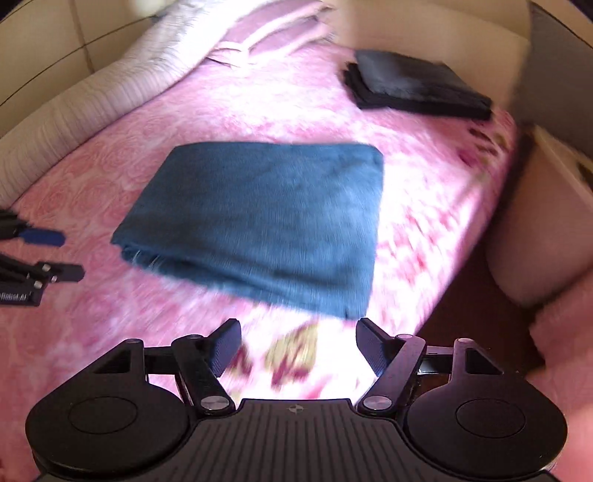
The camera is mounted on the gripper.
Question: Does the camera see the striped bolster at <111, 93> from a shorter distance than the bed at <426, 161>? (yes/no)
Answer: No.

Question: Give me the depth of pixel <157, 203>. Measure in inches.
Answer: 14.3 inches.

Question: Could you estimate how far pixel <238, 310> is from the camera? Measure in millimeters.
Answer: 325 millimeters.

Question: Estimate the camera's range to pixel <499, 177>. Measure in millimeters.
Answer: 465 millimeters.

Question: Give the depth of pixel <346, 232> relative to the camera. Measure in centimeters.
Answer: 31.7 centimeters.

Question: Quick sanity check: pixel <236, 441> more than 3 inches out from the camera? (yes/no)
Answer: No.

